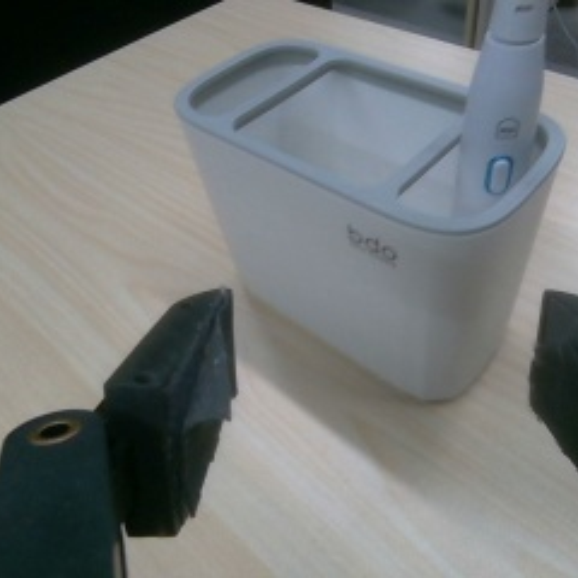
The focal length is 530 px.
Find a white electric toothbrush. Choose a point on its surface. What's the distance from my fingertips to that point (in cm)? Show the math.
Where the fingertips would meet: pixel (377, 319), depth ≈ 11.2 cm
White electric toothbrush: pixel (504, 90), depth ≈ 15.6 cm
Ahead = object depth − fingertip depth = 15.6 − 11.2 = 4.4 cm
Right of the fingertips ≈ 4.2 cm
Down from the fingertips ≈ -6.6 cm
Straight-line distance = √(ahead² + right² + down²) = √(4.4² + 4.2² + (-6.6)²) = 9.0 cm
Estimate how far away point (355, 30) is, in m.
0.502
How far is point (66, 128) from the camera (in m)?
0.427
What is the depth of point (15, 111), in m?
0.453
